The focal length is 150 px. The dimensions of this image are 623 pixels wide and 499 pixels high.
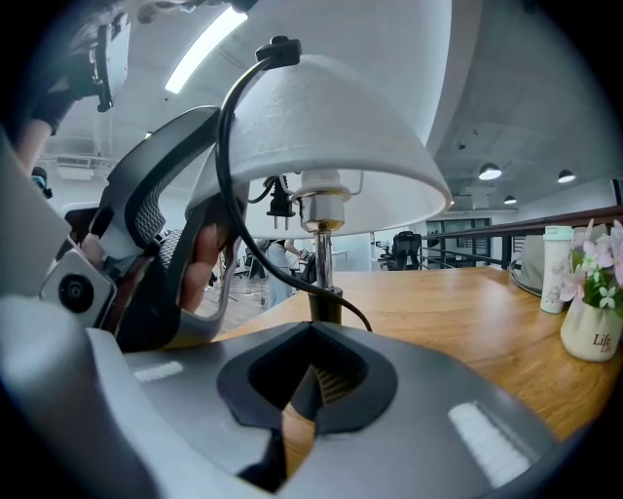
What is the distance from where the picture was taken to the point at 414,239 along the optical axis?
7.694ft

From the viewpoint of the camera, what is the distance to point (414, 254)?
92.93 inches
